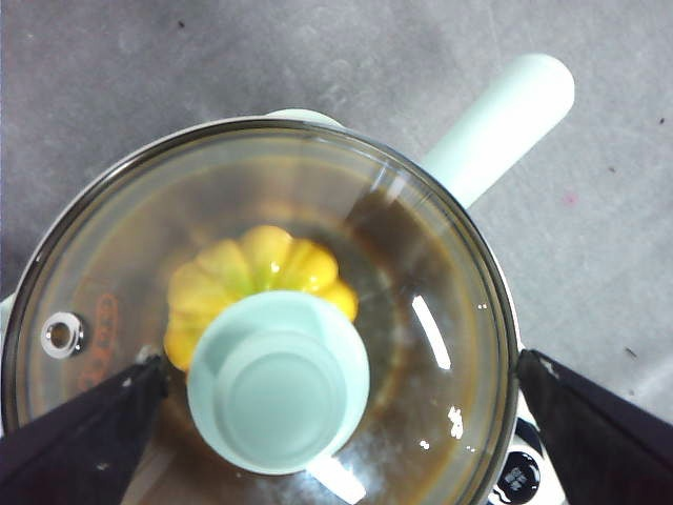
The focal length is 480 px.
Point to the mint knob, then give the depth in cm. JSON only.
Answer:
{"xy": [278, 379], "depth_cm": 10.5}

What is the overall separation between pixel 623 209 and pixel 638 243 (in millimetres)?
25

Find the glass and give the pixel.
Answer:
(421, 262)

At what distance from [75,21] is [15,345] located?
22.9 cm

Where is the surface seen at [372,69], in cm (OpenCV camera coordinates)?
(1.8, -11.7, 30.7)

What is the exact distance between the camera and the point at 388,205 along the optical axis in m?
0.15

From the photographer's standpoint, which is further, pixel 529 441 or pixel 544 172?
pixel 544 172

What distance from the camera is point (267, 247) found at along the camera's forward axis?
5.94 inches

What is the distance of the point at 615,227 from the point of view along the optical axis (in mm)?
324

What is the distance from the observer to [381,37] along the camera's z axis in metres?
0.31

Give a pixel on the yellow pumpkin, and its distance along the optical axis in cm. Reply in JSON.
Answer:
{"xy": [262, 268], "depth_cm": 15.0}

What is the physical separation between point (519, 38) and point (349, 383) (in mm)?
293

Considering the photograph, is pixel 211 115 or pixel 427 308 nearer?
pixel 427 308

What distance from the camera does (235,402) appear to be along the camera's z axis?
0.340 feet

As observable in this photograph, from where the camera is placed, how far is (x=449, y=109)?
31.2 cm

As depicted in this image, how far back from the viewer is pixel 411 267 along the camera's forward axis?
0.507 feet

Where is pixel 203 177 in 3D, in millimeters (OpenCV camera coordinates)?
(-43, -23, 147)

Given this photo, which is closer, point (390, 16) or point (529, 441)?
point (529, 441)

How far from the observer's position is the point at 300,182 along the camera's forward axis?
0.15m

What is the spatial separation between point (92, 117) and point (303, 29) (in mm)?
138
